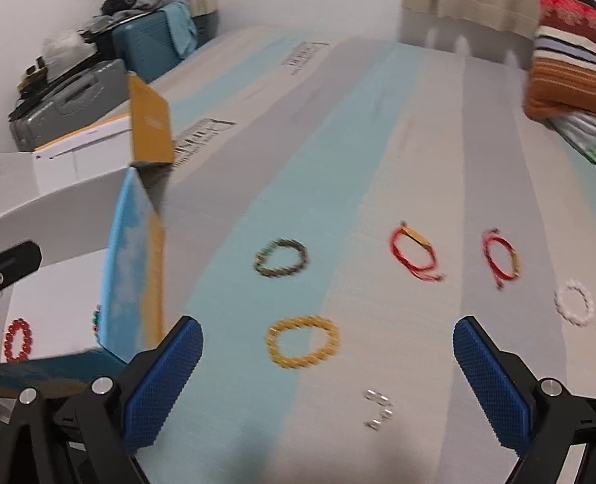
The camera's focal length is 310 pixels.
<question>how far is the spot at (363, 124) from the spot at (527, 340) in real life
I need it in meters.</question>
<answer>0.504</answer>
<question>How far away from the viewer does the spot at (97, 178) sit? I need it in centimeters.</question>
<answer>32.8</answer>
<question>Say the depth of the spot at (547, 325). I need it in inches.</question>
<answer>10.8</answer>
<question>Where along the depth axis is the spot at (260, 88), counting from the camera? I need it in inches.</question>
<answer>30.5</answer>
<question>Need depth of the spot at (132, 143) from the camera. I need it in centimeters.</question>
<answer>33.1</answer>
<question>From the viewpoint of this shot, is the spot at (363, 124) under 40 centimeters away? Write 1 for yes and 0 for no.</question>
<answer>0</answer>
